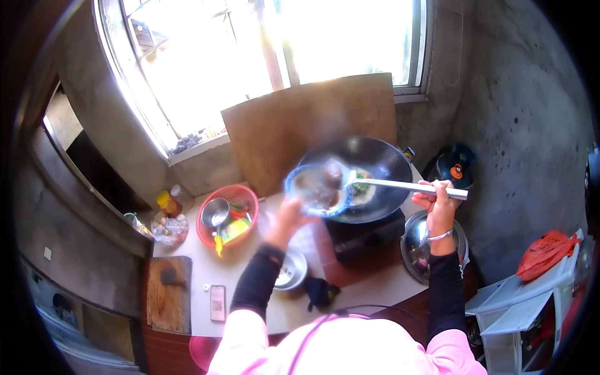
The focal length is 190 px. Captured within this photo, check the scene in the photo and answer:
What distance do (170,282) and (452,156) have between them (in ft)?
5.597

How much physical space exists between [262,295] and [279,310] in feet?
1.238

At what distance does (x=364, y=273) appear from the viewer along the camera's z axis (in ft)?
2.096

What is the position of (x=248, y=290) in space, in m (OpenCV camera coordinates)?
(-0.119, 0.196, 0.330)

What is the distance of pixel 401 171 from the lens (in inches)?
24.22

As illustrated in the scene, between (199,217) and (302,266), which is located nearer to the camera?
(302,266)

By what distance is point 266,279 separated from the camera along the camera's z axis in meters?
0.357

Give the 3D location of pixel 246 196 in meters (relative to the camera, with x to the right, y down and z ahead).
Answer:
(-0.308, 0.026, 0.920)

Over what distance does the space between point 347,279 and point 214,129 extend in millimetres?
915

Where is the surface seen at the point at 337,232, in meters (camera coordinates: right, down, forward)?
(0.100, 0.141, 0.648)

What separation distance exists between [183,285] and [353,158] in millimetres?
941

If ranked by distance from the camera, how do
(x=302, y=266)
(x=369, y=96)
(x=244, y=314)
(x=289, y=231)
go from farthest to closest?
(x=369, y=96) → (x=302, y=266) → (x=289, y=231) → (x=244, y=314)

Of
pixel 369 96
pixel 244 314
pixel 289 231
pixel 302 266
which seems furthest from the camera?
pixel 369 96

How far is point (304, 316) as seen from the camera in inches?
22.93

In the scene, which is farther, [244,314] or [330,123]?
[330,123]

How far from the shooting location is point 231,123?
733 millimetres

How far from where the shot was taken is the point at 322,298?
1.933 ft

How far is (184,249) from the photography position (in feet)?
2.725

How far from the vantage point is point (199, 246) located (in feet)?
2.708

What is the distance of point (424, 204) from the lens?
1.094ft

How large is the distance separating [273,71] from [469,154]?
3.927 ft

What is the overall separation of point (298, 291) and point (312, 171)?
18.39 inches
